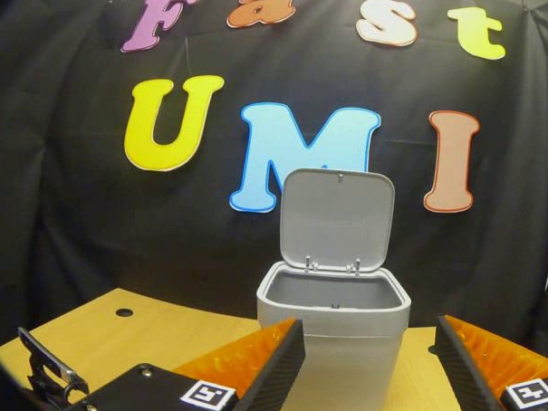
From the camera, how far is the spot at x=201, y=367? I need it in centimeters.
10.1 cm
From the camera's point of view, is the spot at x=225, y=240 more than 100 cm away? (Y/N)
N
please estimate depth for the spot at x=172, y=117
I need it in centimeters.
75.8 cm
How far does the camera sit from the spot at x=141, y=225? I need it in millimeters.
804 mm
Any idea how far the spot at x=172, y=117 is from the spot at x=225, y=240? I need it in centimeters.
41.3 cm
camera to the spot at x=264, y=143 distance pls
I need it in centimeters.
69.0 cm
